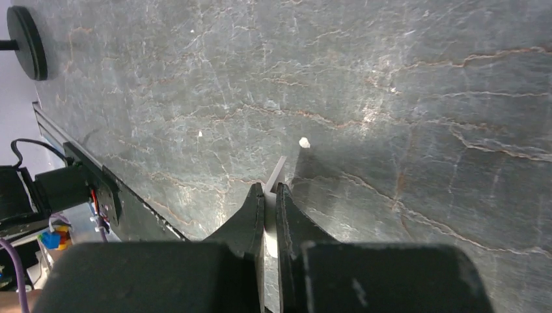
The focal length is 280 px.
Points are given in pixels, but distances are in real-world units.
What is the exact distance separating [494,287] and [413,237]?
0.111 feet

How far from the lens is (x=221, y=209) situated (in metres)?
0.230

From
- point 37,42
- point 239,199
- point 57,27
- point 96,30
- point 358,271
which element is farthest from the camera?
point 37,42

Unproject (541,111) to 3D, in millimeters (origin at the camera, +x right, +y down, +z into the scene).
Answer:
(86, -15, 90)

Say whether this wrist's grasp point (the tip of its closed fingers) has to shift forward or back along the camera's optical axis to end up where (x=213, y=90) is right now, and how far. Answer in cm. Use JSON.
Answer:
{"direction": "forward", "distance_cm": 4.5}

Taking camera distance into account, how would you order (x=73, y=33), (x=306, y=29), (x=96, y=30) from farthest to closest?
(x=73, y=33) > (x=96, y=30) > (x=306, y=29)

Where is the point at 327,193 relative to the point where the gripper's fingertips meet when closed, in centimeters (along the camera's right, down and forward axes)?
(3.1, 0.3, 0.6)

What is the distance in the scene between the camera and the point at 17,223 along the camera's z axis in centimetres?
35.0

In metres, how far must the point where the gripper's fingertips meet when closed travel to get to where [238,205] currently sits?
0.072

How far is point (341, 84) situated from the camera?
132 millimetres

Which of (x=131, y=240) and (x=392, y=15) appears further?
(x=131, y=240)

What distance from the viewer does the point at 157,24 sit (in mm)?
216

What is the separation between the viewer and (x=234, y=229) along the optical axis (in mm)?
85

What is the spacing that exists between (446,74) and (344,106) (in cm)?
4.3

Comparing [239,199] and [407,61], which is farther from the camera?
[239,199]

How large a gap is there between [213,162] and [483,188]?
0.169m

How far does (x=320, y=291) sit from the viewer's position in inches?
1.21

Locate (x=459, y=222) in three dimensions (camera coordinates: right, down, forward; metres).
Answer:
(0.076, 0.027, 0.115)

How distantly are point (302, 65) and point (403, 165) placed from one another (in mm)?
69

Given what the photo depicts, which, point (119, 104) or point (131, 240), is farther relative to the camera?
point (131, 240)

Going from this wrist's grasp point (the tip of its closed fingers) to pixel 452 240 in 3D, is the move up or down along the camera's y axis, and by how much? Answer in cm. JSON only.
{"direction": "down", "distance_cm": 1.9}

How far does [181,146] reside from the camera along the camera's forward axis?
0.799ft

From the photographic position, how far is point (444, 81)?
105mm

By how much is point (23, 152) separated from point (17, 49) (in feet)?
0.902

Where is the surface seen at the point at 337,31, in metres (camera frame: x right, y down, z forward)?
(0.028, -0.056, 0.126)

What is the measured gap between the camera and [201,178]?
23.7 centimetres

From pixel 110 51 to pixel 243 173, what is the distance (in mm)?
207
